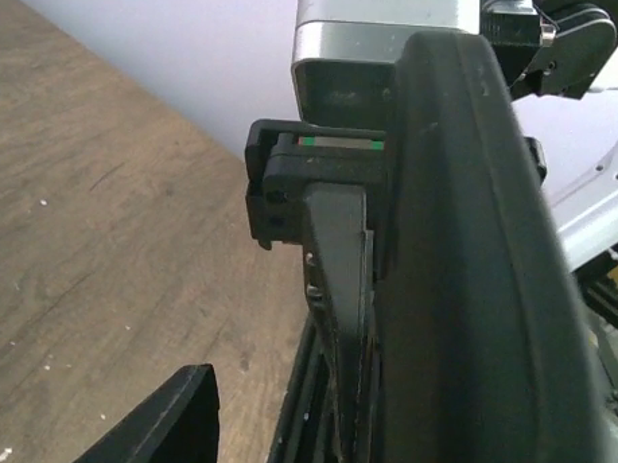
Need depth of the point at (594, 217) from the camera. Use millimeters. 399 millimeters
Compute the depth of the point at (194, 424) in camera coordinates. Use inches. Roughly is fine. 3 inches
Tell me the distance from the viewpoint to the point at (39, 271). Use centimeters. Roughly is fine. 41 centimeters
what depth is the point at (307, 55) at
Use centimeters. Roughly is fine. 12 centimeters
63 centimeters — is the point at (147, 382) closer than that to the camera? Yes
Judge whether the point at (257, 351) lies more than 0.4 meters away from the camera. Yes
